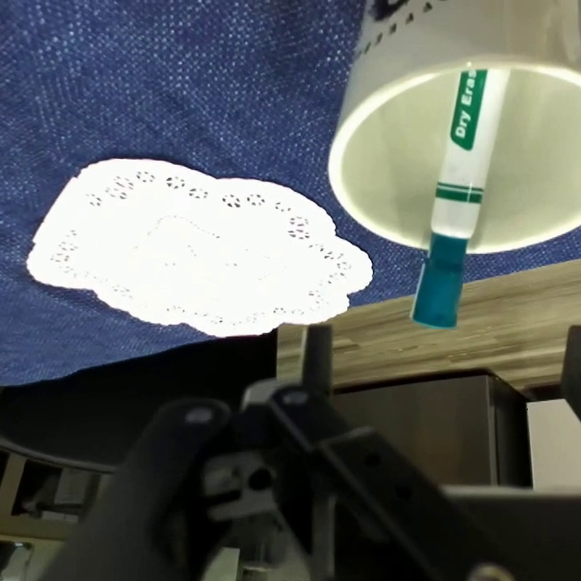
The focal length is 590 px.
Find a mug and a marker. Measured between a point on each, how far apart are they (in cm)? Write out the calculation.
Mug: pixel (569, 142), depth ≈ 19.6 cm
Marker: pixel (482, 83), depth ≈ 19.8 cm
Offset across the image ≈ 3.5 cm
Depth offset = 19.8 - 19.6 = 0.2 cm
Straight-line distance = √(offset across the image² + depth offset²) = √(3.5² + 0.2²) = 3.5 cm
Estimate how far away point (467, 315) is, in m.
2.191
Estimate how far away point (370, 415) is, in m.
2.922
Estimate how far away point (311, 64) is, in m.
0.256
